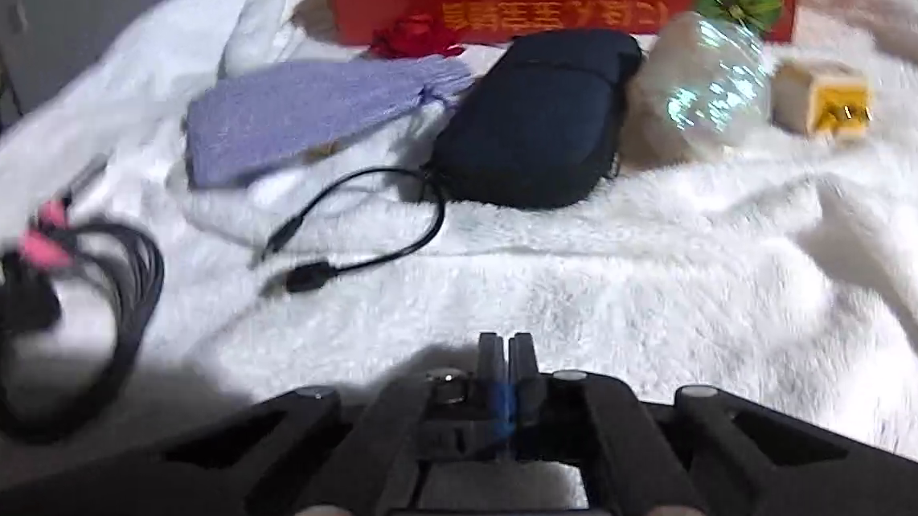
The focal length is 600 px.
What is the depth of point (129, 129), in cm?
34.3
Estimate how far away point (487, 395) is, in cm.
10.4
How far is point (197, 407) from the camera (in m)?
0.170
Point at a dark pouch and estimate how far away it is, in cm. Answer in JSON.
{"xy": [534, 135], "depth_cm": 22.4}
